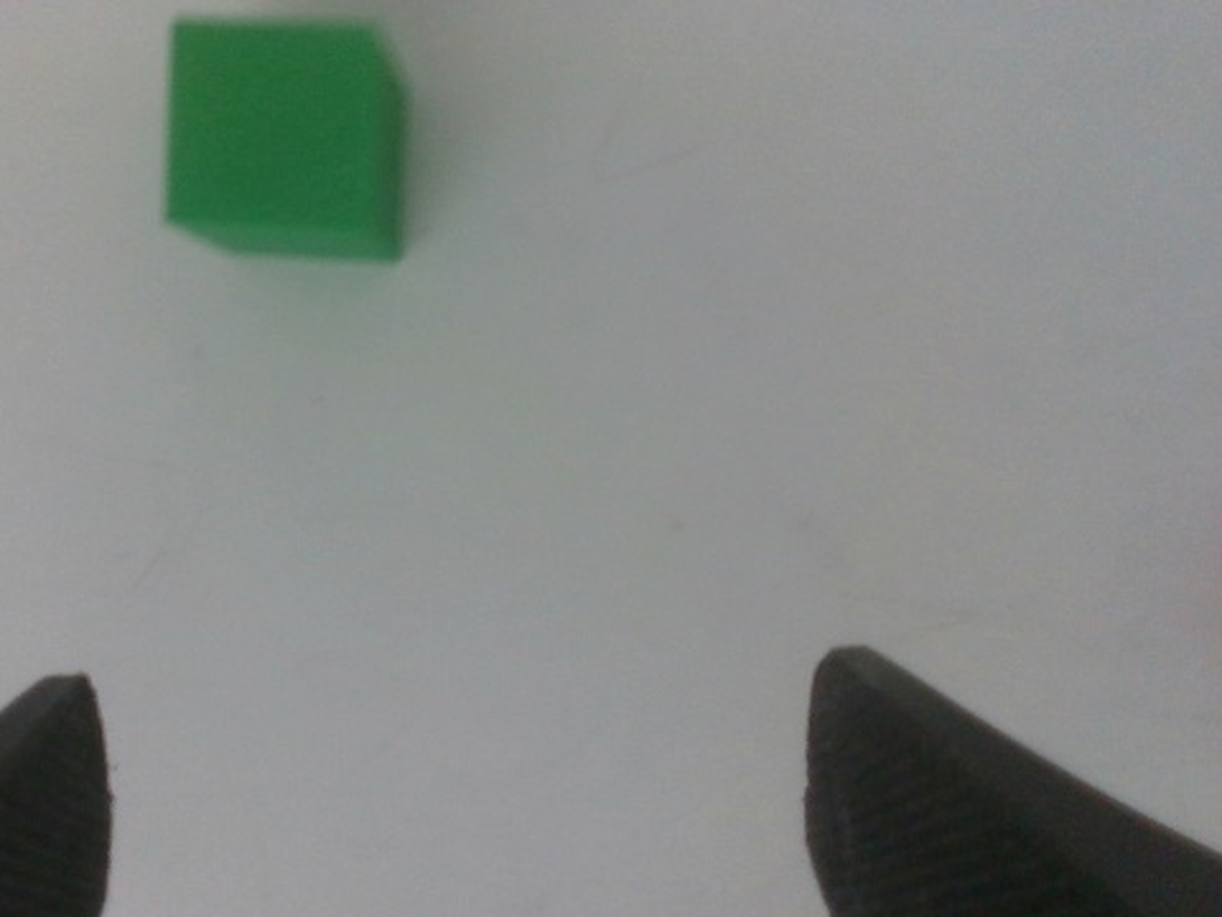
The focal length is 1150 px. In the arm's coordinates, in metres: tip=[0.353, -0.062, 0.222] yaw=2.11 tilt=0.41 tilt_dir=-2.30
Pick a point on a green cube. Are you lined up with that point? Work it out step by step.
Green cube: pixel (283, 136)
Going straight down, the gripper lands at: (548, 571)
Offset right in the image ≈ -0.054 m
Offset up in the image ≈ 0.108 m
Image right, in the arm's axes = (cos(yaw), sin(yaw)) = (cos(2.11), sin(2.11)) = (-0.513, 0.858)
Image up, in the arm's axes = (-sin(yaw), cos(yaw)) = (-0.858, -0.513)
Move = offset right * image right + offset up * image up = -0.054 * (-0.513, 0.858) + 0.108 * (-0.858, -0.513) = (-0.065, -0.102) m
New position = tip + move = (0.353, -0.062) + (-0.065, -0.102) = (0.288, -0.164) m
Length of the move = sqrt((-0.065)^2 + (-0.102)^2) = 0.121 m
Lined up (within 0.02 m)? 0.121 >= 0.02, so no
